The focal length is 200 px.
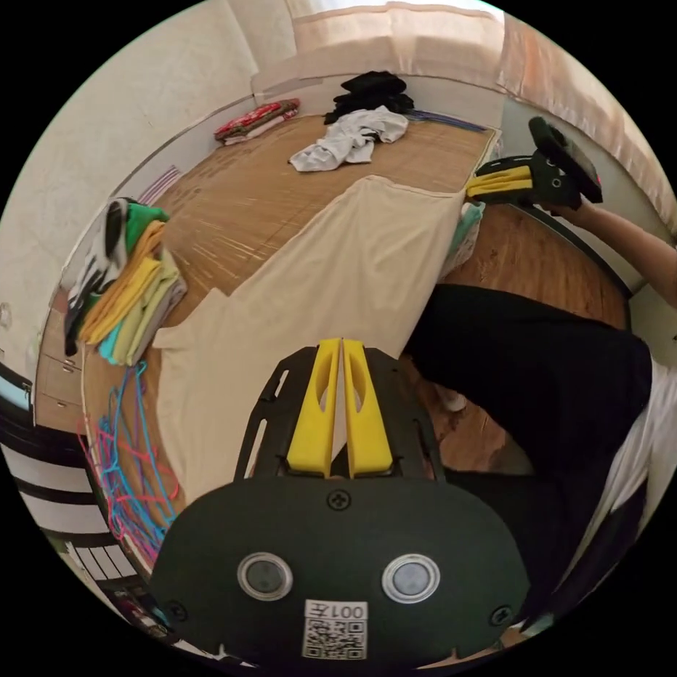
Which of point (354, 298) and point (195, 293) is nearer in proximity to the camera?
point (354, 298)

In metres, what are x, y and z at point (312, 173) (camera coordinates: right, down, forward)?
(-0.082, -0.504, 0.503)

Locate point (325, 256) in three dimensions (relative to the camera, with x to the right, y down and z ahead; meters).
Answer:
(-0.023, -0.135, 0.323)

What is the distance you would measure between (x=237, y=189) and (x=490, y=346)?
88.7 centimetres

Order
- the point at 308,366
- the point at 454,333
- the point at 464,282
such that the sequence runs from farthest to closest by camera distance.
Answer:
1. the point at 464,282
2. the point at 454,333
3. the point at 308,366

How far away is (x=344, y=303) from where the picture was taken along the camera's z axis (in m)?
0.277

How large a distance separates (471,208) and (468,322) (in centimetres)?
32.6

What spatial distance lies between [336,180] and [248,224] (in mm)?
261

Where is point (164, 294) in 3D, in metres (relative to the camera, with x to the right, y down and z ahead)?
(-0.403, -0.103, 0.366)

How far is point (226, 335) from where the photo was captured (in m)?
0.301

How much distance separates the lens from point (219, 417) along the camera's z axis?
0.830 feet

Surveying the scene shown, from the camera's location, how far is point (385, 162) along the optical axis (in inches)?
18.29

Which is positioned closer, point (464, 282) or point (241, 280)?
point (241, 280)

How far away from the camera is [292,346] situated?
26.9cm

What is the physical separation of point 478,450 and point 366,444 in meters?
0.894

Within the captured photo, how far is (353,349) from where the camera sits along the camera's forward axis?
0.365 feet

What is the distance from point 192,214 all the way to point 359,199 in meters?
0.703

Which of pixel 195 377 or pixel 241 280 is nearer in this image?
pixel 195 377

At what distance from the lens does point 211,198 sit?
622mm

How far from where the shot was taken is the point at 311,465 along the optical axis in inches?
2.37

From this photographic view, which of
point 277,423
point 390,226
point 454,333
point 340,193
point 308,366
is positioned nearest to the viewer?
point 277,423

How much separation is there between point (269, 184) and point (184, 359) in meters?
0.589

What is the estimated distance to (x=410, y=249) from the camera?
300mm
